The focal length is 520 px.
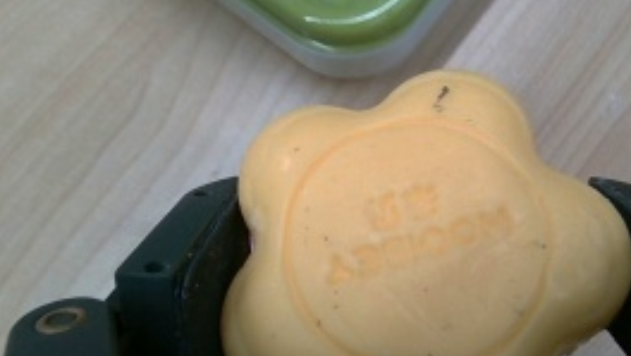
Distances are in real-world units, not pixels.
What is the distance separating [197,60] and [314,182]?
0.112 meters

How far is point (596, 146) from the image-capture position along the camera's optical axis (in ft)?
0.460

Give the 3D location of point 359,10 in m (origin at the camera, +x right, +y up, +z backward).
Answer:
(0.010, 0.037, -0.115)

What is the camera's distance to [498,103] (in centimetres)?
6.6

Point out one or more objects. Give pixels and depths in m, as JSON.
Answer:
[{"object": "yellow-orange flower-shaped soap", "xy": [419, 278], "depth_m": 0.056}]

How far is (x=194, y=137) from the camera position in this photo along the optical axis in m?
0.159

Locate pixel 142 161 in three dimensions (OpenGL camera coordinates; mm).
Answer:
(-51, 5, -160)

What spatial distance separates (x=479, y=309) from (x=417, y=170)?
0.68 inches

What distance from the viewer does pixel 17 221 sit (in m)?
0.163

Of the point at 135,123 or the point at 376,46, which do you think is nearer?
the point at 376,46

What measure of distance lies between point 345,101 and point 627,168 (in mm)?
82

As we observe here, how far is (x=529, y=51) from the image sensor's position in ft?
0.474

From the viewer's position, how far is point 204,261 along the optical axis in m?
0.071

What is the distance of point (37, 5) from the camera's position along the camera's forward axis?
17.2 cm

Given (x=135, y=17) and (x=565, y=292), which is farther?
(x=135, y=17)

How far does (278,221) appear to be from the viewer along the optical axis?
0.062m

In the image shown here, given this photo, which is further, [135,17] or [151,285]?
[135,17]
